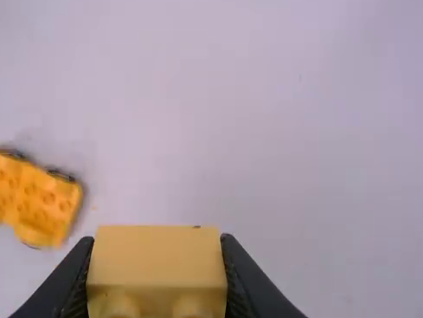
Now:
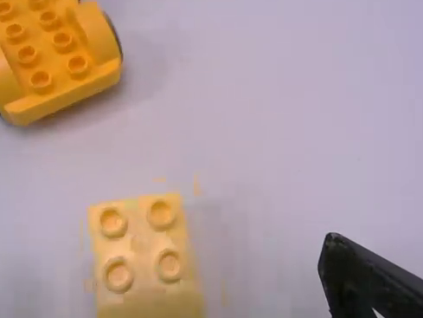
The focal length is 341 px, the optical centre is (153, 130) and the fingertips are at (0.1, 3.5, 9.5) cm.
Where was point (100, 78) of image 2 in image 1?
[76, 204]
